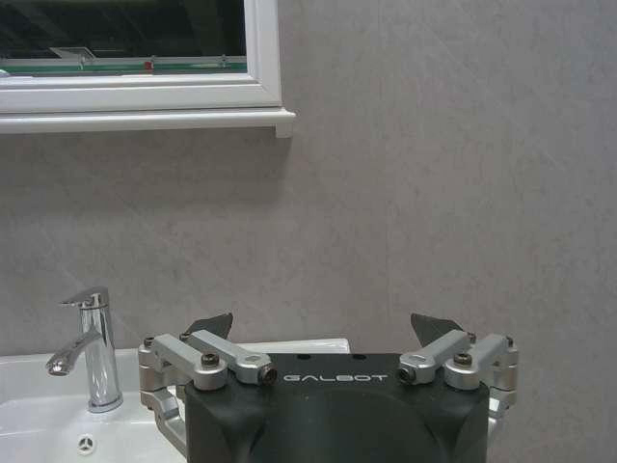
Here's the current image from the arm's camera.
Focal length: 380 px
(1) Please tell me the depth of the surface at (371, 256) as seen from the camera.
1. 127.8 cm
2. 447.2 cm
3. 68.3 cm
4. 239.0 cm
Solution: 3. 68.3 cm
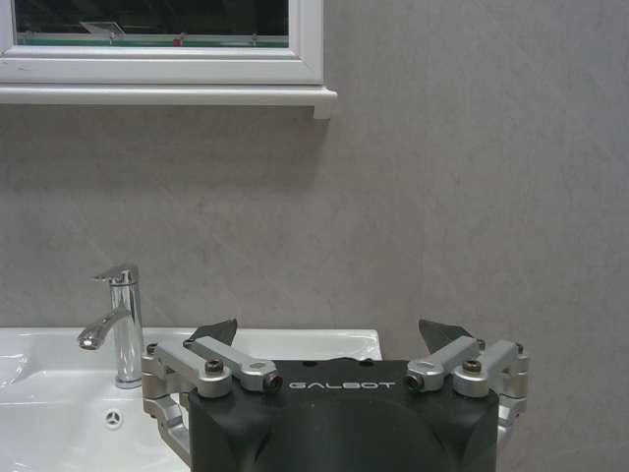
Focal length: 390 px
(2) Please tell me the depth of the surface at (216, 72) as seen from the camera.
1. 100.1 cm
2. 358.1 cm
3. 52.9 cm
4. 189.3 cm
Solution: 3. 52.9 cm
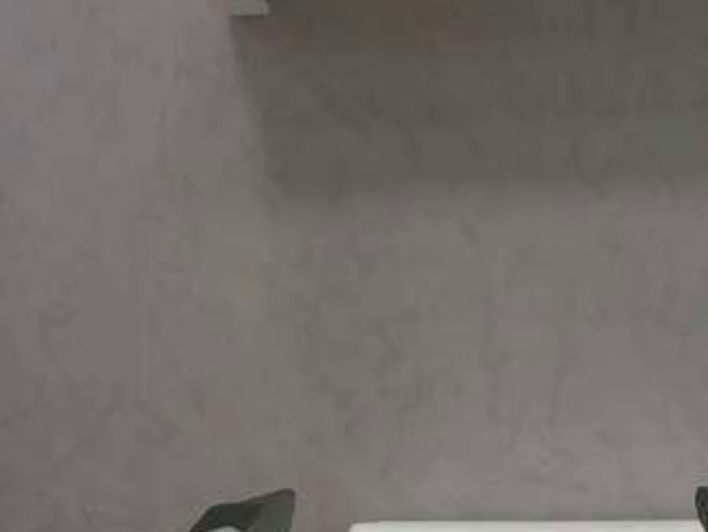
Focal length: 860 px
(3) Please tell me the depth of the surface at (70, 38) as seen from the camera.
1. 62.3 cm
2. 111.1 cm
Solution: 1. 62.3 cm
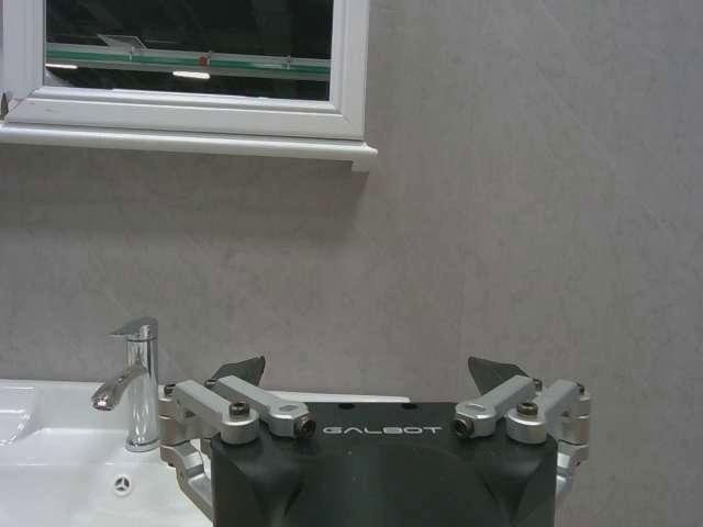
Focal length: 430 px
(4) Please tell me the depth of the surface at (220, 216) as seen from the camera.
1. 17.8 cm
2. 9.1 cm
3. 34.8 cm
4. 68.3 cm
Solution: 4. 68.3 cm
